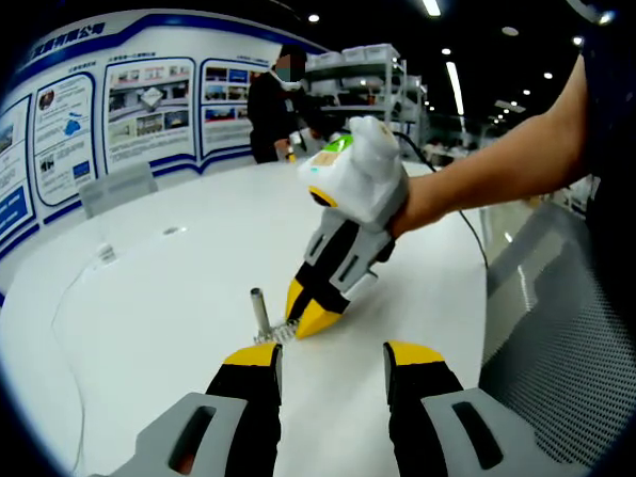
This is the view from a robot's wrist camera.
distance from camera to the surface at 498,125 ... 3082mm.
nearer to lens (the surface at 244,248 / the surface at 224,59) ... The surface at 244,248.
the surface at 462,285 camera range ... 277mm.
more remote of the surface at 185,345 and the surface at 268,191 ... The surface at 268,191.
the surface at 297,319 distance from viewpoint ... 228mm.
